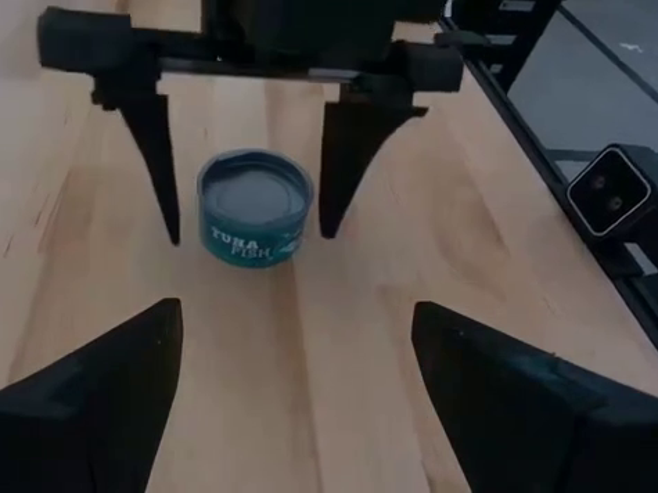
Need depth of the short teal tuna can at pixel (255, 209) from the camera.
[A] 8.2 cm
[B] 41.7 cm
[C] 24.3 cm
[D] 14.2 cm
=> C
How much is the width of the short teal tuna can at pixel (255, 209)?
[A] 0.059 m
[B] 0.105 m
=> A
